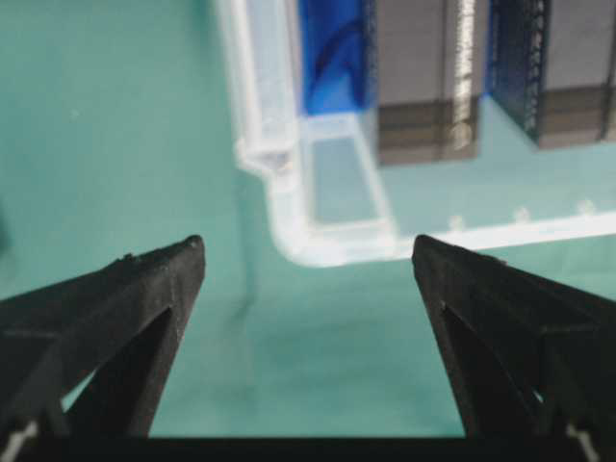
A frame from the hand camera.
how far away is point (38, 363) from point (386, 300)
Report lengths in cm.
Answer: Just about 42.4 cm.
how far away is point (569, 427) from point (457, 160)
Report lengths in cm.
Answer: Just about 23.6 cm.
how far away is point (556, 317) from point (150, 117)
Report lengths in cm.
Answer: Just about 35.2 cm.
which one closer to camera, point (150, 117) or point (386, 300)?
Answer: Point (150, 117) is closest.
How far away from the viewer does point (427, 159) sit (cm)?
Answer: Estimated at 30.9 cm.
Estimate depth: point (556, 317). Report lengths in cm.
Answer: 10.0 cm from the camera.
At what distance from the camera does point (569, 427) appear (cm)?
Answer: The depth is 8.7 cm.
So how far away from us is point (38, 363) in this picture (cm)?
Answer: Its depth is about 9.0 cm.
